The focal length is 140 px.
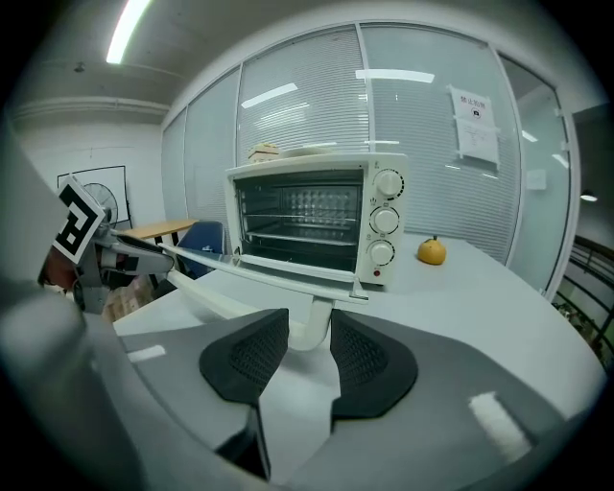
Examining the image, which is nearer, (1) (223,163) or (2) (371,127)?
(2) (371,127)

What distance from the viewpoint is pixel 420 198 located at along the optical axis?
0.68 metres

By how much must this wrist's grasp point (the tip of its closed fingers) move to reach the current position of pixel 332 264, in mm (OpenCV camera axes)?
(67, 1, 227)

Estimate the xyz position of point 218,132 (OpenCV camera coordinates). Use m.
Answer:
(-0.861, -1.053, 1.072)

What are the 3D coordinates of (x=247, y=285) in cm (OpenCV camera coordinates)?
(-13.7, 10.1, 30.8)

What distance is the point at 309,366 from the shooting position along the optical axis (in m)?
0.14

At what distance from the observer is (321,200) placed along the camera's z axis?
497mm

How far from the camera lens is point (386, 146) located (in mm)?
667

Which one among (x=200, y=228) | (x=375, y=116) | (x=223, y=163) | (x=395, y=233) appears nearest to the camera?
(x=395, y=233)

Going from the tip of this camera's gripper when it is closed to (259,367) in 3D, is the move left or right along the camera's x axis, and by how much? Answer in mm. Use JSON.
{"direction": "left", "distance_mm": 23}

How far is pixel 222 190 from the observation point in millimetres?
1228

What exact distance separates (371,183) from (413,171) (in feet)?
2.31

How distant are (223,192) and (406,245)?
149.0 centimetres

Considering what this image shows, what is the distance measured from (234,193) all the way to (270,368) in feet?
1.23

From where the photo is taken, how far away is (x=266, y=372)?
0.08 m

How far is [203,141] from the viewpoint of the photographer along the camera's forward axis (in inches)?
46.14

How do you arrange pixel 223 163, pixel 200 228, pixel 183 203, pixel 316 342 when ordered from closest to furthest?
pixel 316 342 → pixel 200 228 → pixel 223 163 → pixel 183 203

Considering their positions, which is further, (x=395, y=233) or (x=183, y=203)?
(x=183, y=203)

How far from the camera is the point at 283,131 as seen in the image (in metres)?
0.86

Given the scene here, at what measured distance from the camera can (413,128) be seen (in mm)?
573

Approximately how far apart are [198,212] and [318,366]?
6.440 feet

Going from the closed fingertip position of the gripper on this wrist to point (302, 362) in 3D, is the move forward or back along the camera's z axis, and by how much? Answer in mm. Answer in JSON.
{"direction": "forward", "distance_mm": 38}

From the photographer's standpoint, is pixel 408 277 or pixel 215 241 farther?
pixel 215 241

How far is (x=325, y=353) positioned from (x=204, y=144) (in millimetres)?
1916

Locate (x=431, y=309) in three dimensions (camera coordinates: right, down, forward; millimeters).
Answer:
(235, 129, 208)

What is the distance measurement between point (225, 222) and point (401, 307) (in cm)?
151.0

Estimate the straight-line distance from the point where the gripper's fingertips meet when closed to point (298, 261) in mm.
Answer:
258
